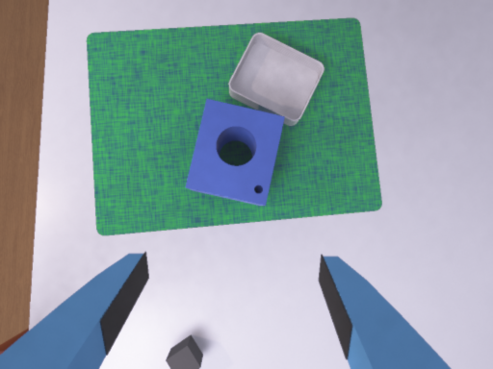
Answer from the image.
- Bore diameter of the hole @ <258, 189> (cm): 0.9
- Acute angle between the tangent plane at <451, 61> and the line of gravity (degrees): 90
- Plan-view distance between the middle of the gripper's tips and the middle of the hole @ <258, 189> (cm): 5.1
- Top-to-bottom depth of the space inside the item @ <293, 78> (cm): 2.1
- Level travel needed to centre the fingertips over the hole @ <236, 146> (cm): 9.1
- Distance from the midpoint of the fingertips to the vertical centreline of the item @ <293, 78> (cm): 19.9
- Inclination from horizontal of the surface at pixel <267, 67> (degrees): 0
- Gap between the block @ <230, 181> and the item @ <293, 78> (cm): 1.6
